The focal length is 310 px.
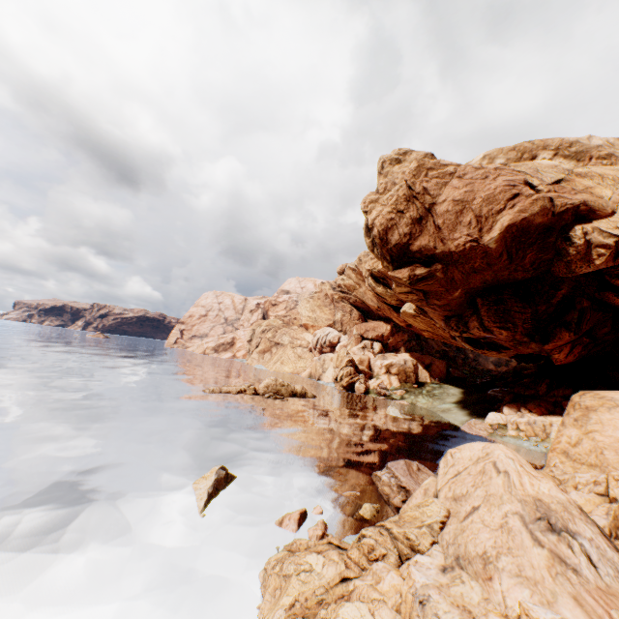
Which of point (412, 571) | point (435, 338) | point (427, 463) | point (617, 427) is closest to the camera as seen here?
point (412, 571)

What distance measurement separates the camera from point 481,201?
3278cm

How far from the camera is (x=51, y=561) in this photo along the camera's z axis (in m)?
10.2

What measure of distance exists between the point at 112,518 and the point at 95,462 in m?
6.18

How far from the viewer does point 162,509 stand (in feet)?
45.6

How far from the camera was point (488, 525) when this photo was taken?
23.0 feet

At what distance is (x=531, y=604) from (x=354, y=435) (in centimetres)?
2572

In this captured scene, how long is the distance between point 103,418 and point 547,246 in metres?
45.5

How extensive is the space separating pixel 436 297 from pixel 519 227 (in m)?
12.4

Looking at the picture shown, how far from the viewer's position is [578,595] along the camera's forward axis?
218 inches

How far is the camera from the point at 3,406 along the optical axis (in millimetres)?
24969

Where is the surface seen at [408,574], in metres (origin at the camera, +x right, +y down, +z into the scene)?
(2.27, 6.05, 7.08)

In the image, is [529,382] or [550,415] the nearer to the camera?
[550,415]

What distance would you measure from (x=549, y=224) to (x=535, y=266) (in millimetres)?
4832

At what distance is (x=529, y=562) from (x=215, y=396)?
38.7 m

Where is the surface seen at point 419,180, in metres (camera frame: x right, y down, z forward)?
(13.06, -15.36, 36.81)

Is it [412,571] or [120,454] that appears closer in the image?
[412,571]

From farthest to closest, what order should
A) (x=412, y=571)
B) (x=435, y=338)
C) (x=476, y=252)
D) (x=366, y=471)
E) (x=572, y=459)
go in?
(x=435, y=338) → (x=476, y=252) → (x=366, y=471) → (x=572, y=459) → (x=412, y=571)

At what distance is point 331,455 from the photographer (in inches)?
943

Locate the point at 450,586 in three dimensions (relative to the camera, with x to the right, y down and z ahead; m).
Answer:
(3.01, 5.93, 6.63)

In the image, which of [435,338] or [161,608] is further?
[435,338]

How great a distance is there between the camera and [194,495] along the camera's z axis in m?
15.4

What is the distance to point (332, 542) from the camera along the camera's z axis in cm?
987
